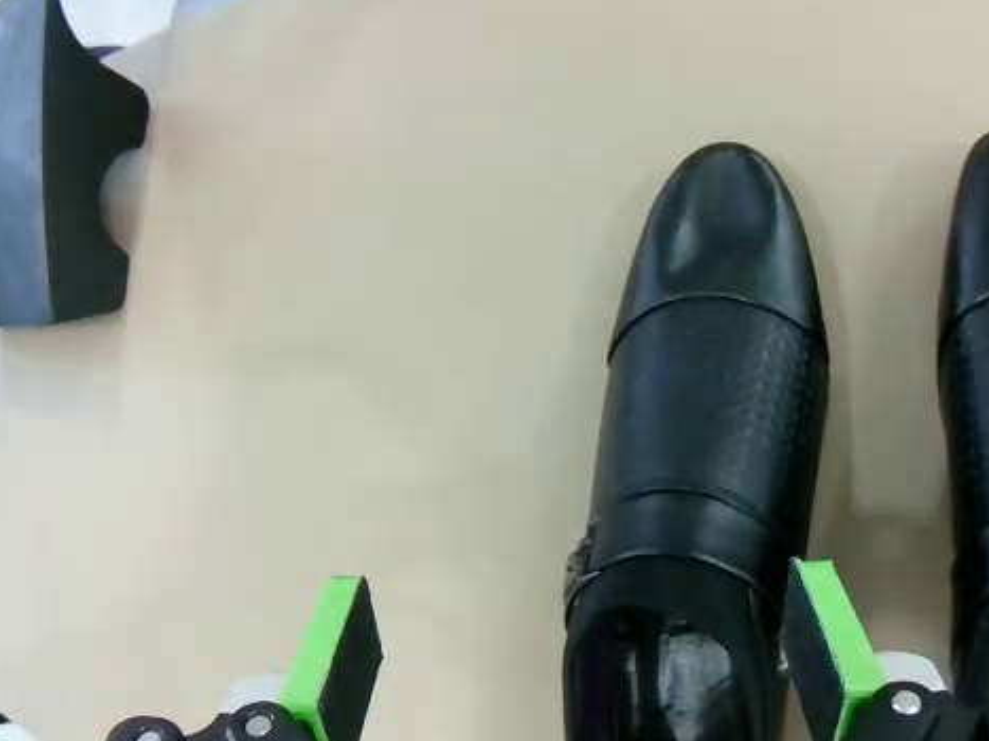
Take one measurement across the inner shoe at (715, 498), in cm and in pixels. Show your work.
True size ≈ 7.5 cm
Endpoints: (594, 482), (813, 511)
Apparent size = √((813 - 594)² + (511 - 482)²) = 221 px
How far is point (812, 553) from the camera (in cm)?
28.4
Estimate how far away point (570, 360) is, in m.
0.333
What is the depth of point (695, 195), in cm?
28.1
